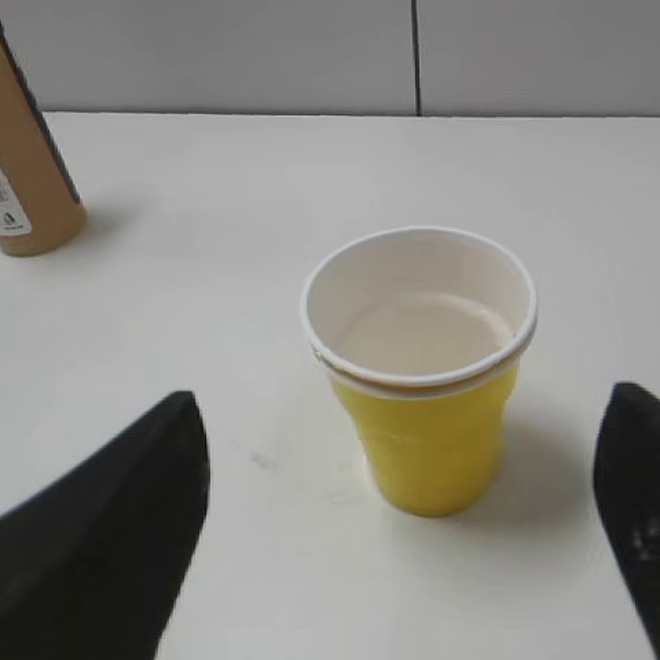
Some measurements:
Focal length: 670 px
- Is the gripper going to be short of the paper cup at (418, 315) even after moving 0.2 m in the direction it points?
- no
- How far laterally do the gripper fingers have to travel to be aligned with the paper cup at (418, 315)?
- 0.007 m right
